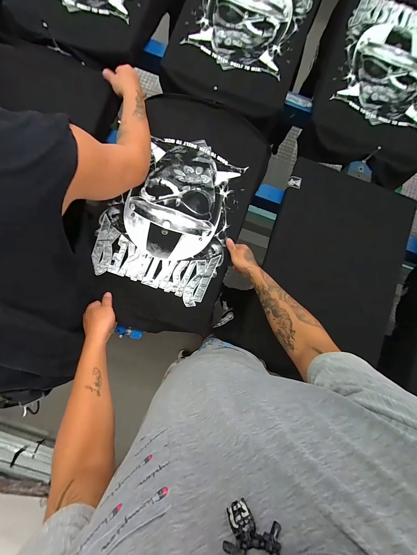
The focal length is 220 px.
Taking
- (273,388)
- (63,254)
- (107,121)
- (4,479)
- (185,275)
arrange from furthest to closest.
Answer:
1. (4,479)
2. (107,121)
3. (185,275)
4. (63,254)
5. (273,388)

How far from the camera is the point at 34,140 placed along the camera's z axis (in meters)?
0.307

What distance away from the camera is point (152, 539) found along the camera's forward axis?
17.5 centimetres

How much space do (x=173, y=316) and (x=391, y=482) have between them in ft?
1.683

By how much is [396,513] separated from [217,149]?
30.61 inches

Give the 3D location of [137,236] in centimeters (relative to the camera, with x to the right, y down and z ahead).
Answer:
(-20.5, -11.9, 63.2)

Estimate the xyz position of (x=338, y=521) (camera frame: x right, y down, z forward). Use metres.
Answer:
(0.090, 0.169, 0.151)

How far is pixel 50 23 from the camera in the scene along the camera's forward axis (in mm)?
666

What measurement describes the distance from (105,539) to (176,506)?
6.4 cm

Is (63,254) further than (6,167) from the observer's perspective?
Yes

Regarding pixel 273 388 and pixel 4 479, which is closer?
pixel 273 388

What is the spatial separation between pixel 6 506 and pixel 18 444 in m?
0.256

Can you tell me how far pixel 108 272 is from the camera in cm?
61.8

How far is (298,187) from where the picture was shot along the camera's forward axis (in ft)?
2.198

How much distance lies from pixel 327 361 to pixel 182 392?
0.758 ft

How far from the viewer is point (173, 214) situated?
646 mm

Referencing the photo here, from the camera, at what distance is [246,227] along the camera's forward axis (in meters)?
1.408

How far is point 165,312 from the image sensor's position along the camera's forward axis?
0.621 metres

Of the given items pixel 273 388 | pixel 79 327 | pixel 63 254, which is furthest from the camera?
pixel 79 327

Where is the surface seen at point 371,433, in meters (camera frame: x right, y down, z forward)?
(0.149, 0.143, 0.200)

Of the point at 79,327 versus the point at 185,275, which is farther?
the point at 185,275

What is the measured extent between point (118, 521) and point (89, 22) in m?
1.168

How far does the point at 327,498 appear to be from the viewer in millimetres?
170
